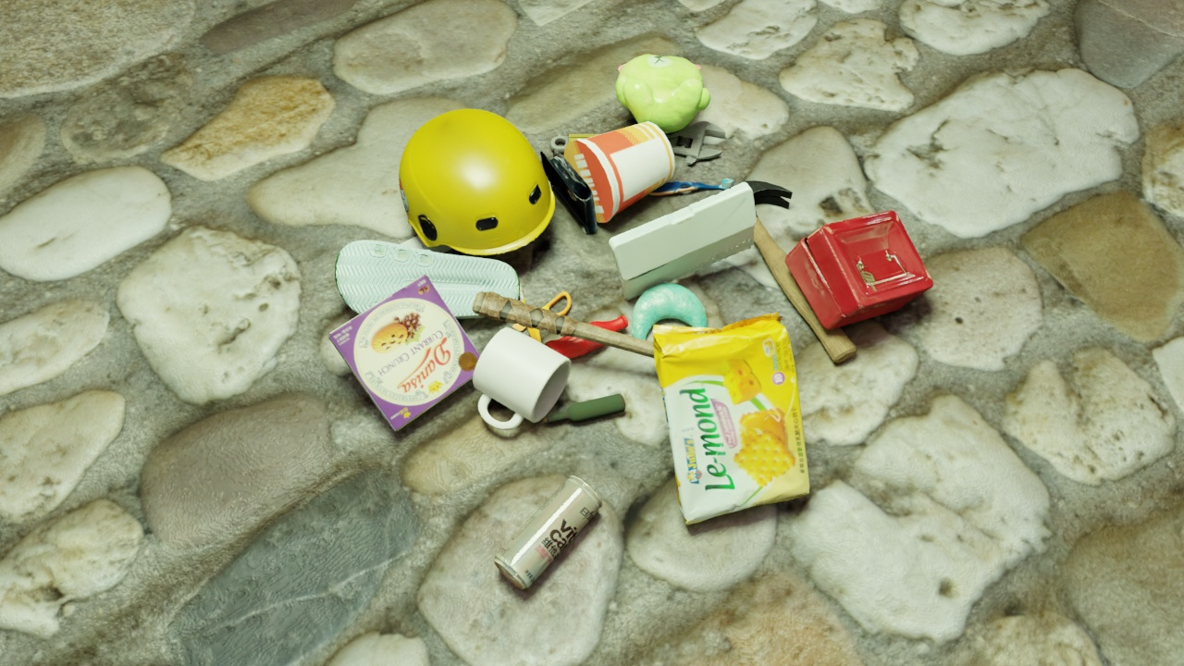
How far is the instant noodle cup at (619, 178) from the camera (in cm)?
123.3
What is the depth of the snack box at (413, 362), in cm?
107.8
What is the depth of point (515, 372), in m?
1.027
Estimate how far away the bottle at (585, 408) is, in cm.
108.5
